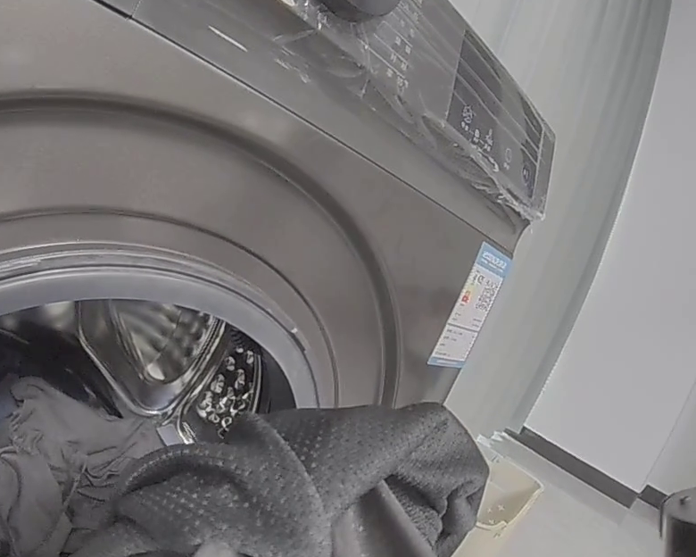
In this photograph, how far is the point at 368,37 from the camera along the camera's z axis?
0.222 meters

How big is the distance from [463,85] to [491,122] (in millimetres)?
46

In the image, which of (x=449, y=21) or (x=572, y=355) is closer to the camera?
(x=449, y=21)

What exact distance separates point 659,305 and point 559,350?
542 millimetres

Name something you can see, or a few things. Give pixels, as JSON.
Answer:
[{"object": "garment", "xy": [287, 473]}]

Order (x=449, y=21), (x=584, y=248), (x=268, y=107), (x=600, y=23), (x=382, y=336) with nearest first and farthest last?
(x=268, y=107), (x=449, y=21), (x=382, y=336), (x=600, y=23), (x=584, y=248)

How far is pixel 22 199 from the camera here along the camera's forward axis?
0.531 feet

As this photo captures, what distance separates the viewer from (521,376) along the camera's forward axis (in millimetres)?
2075

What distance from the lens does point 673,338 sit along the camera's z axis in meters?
2.009

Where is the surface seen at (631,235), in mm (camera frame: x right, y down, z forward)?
(1462, -181, 2199)

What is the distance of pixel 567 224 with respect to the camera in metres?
1.837

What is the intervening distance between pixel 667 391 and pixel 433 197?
90.66 inches

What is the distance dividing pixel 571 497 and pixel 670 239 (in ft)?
4.286

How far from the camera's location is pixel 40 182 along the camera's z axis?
164 millimetres

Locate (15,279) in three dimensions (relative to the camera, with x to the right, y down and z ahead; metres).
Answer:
(-0.138, 0.005, 0.166)

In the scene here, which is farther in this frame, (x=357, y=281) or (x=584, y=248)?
(x=584, y=248)

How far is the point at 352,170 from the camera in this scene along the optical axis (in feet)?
0.839

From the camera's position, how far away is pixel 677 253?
2.053 metres
